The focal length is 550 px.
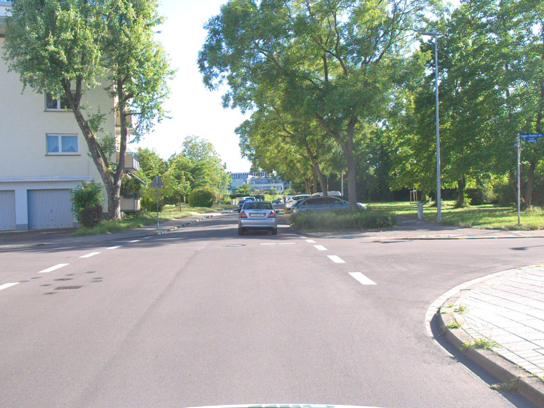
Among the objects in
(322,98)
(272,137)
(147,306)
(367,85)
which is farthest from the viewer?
(272,137)

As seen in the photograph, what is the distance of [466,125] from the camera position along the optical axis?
3098cm

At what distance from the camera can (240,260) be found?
1382cm

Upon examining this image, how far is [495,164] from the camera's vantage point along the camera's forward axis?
94.7ft

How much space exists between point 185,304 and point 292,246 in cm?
939

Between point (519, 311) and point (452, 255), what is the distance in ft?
22.1

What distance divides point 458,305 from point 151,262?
826 cm

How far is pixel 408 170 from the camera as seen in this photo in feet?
180

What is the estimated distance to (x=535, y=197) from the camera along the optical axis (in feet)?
125

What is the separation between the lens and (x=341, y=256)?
14.2 meters

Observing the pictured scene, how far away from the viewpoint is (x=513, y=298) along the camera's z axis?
7898 mm

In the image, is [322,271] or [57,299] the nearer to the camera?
[57,299]

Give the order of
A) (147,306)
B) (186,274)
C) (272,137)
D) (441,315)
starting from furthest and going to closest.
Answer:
1. (272,137)
2. (186,274)
3. (147,306)
4. (441,315)

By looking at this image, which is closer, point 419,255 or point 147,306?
point 147,306

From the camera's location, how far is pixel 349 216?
25794 millimetres

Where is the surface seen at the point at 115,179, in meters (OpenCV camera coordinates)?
(-10.10, -1.48, 35.18)

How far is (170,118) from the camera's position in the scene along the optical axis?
35554 millimetres

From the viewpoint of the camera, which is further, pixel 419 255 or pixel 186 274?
pixel 419 255

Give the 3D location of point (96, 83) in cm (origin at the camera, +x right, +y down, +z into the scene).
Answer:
(-970, -632, 3007)

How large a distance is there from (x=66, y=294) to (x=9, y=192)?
23396 millimetres

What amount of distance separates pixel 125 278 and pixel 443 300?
616 cm

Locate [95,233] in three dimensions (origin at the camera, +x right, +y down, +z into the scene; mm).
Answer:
(-8364, 1336, 25884)

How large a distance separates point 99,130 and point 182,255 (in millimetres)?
24012
